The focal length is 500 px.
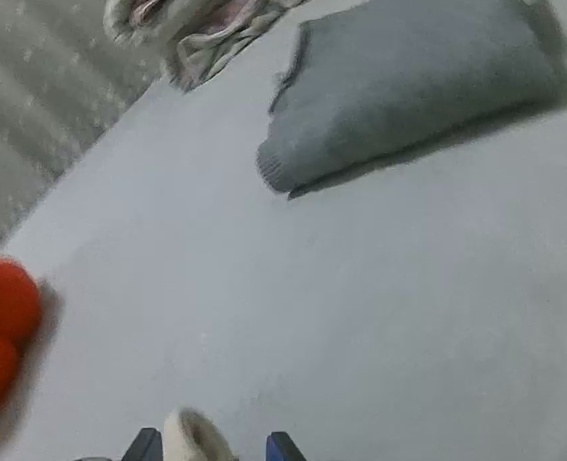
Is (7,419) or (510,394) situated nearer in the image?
(510,394)

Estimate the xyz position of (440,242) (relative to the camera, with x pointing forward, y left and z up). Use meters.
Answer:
(0.230, -0.075, -0.004)

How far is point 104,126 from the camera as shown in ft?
7.336

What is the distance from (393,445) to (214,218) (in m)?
0.282

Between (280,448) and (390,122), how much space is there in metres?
0.222

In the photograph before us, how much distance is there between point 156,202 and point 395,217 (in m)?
0.359

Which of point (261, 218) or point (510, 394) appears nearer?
point (510, 394)

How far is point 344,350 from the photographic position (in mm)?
222

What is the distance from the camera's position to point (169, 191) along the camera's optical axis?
55.8 centimetres

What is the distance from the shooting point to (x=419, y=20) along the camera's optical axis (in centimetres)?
29.3

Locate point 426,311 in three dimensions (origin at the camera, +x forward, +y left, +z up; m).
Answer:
(0.207, -0.062, -0.033)

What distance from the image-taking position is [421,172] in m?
0.278

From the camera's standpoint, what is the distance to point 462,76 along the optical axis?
25.4 centimetres

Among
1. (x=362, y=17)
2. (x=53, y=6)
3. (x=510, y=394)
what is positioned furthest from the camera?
(x=53, y=6)

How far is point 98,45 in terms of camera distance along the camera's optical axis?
2.086 meters

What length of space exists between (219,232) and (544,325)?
0.275 metres

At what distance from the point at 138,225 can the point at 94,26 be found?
6.215ft

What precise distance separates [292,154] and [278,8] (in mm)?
598

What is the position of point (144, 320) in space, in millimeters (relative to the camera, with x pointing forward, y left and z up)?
(375, 109, -69)

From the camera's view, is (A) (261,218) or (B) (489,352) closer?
(B) (489,352)

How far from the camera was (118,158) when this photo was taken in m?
0.930

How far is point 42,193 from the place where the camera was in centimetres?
228.5

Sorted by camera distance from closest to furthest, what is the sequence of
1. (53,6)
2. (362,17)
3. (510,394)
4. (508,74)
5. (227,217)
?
(510,394), (508,74), (362,17), (227,217), (53,6)
